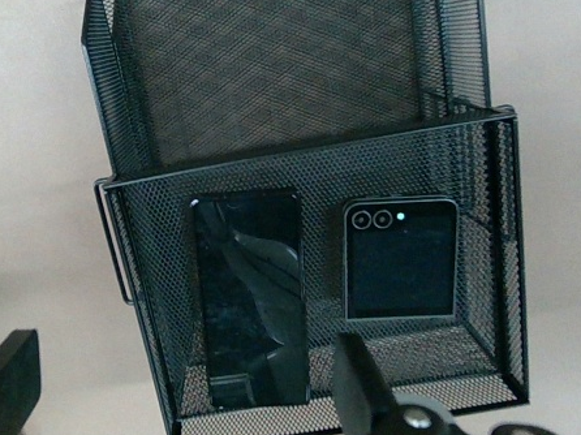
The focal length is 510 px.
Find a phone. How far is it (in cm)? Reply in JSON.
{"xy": [249, 241], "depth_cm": 32.2}
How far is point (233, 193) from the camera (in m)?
0.317
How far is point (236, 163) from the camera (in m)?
0.300
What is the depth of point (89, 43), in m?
0.310
